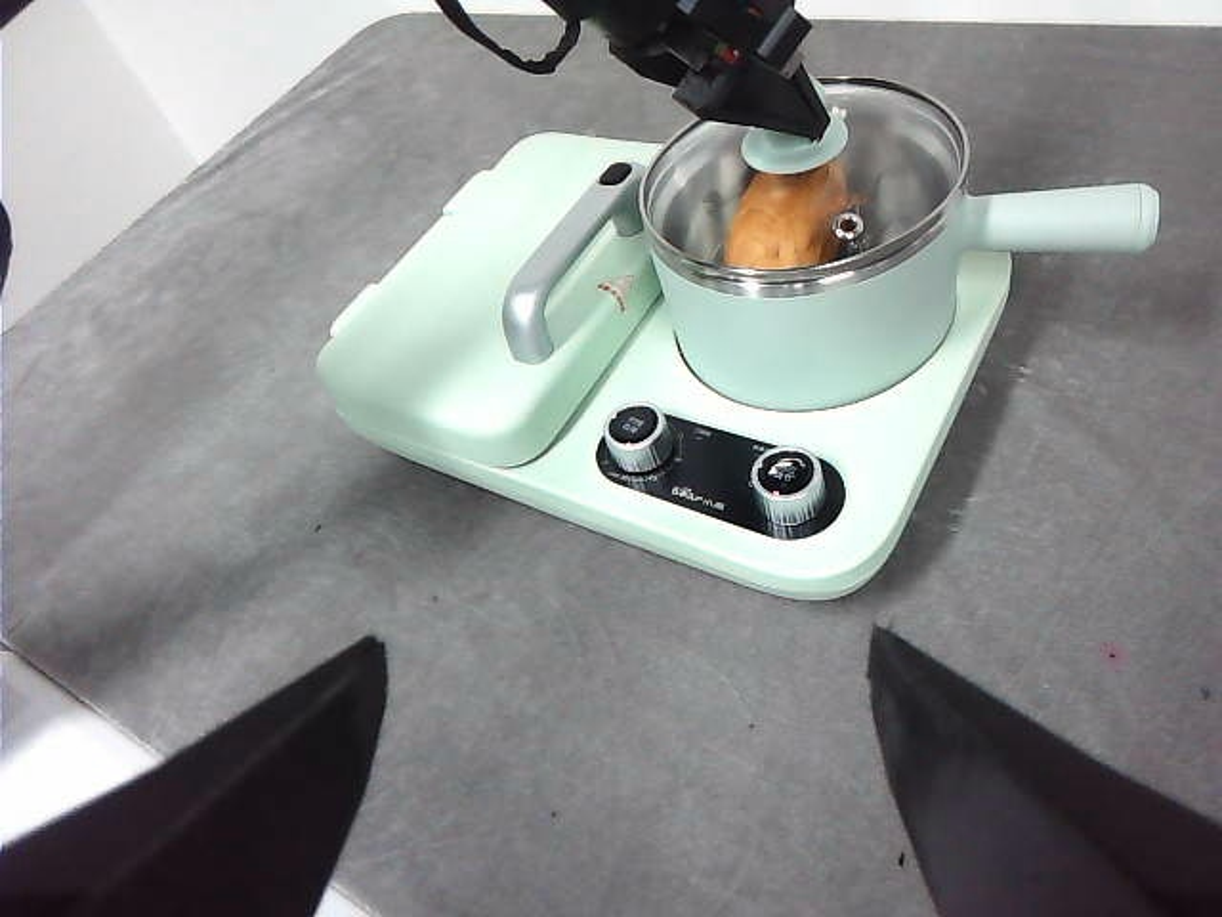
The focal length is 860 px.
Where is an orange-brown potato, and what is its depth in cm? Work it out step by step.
Pixel: (783, 220)
Edges: (731, 227), (846, 209)
Apparent size = sqrt((846 - 731)**2 + (227 - 209)**2) = 116 px
Actual size ~ 5.6 cm
Depth = focal length * actual size / apparent size = 860 * 5.6 / 116 = 41.5 cm
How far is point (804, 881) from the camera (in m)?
0.360
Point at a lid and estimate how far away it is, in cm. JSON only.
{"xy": [902, 161], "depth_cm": 43.9}
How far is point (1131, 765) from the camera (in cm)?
35.7
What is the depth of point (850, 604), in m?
0.431
